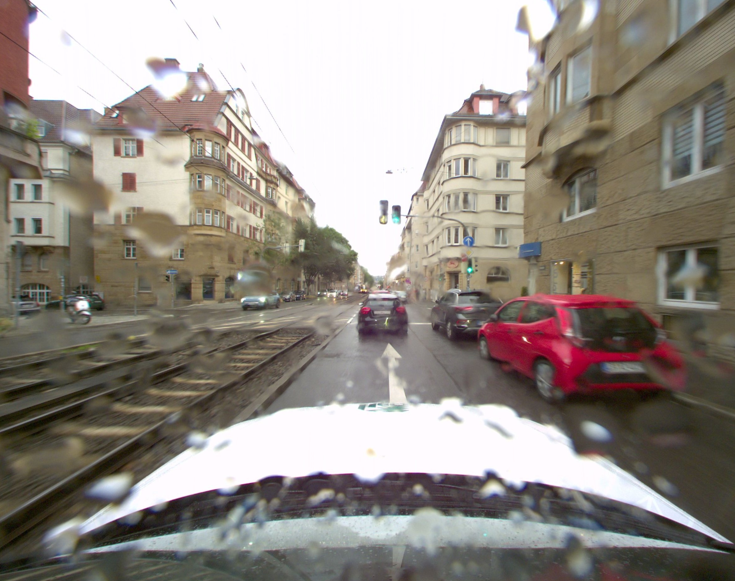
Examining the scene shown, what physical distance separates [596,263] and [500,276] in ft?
79.0

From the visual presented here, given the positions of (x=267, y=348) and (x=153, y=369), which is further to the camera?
(x=267, y=348)

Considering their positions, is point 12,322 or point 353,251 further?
point 353,251

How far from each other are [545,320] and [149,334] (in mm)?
11479

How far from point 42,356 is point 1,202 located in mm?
11764

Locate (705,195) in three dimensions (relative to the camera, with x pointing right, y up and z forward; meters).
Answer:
(7.00, 1.93, 5.98)

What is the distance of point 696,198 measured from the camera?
20.2 ft

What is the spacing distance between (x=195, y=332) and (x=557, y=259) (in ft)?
43.8

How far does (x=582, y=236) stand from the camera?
985 centimetres

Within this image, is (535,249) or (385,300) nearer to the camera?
(385,300)

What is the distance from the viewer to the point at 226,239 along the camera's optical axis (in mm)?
32528

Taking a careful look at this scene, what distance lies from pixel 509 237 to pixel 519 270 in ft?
10.8

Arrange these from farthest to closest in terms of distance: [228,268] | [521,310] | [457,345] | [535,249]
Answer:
[228,268] → [535,249] → [457,345] → [521,310]

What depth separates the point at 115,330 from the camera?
11.5m

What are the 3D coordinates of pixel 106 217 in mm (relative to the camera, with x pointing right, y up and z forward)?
(-25118, 6957, 30235)

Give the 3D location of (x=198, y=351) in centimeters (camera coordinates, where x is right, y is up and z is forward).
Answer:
(-424, -151, 785)

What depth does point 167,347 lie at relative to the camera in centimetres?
894

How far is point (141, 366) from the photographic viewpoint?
6096mm

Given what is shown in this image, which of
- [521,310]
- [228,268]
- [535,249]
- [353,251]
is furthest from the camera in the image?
[353,251]

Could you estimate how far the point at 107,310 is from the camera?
26.7 m

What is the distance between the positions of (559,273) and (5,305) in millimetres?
23346

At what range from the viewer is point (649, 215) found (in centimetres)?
734

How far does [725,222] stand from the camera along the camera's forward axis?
18.5 ft
